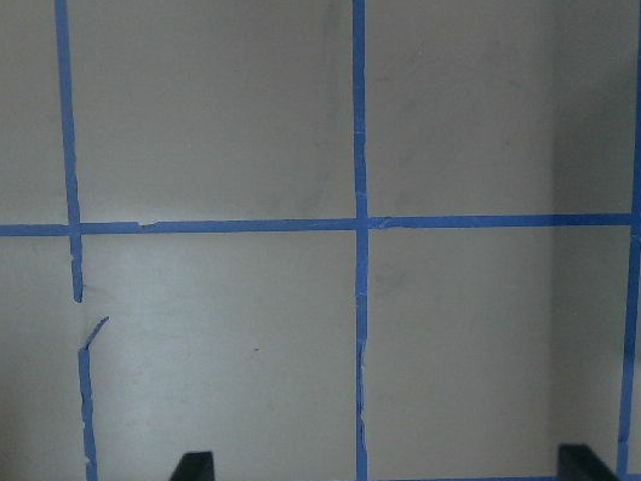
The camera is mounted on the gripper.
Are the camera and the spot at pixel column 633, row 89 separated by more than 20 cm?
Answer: yes
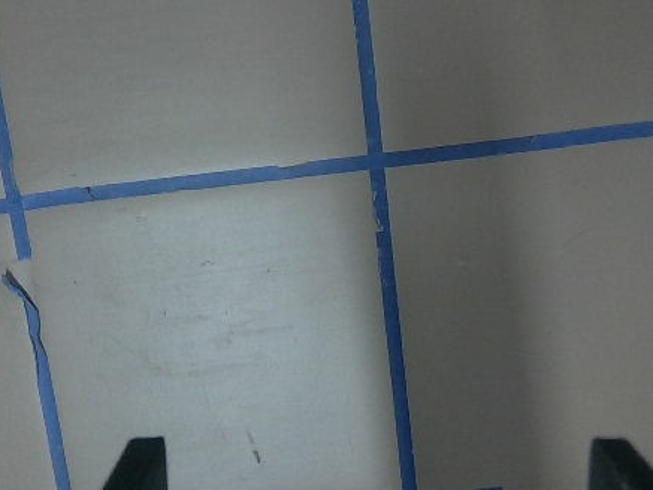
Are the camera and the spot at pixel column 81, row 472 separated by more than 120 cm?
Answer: no
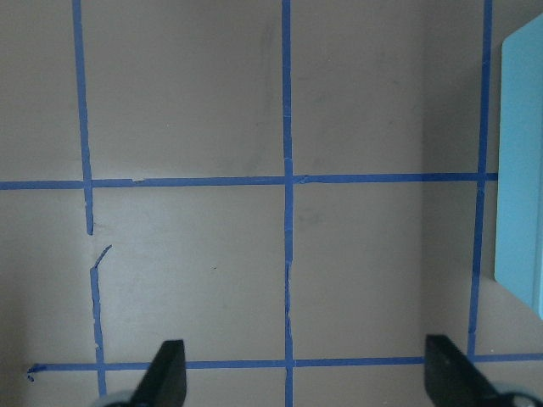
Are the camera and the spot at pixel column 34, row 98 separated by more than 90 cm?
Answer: no
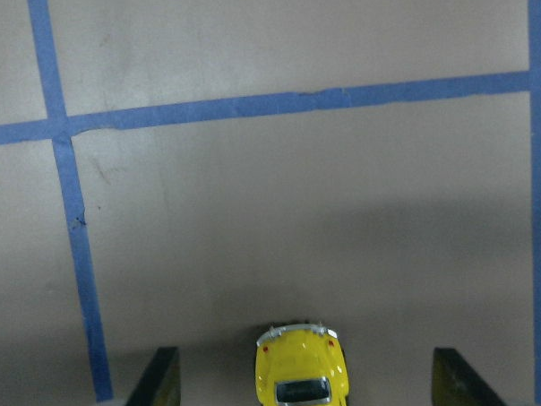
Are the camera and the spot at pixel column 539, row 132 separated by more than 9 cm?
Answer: yes
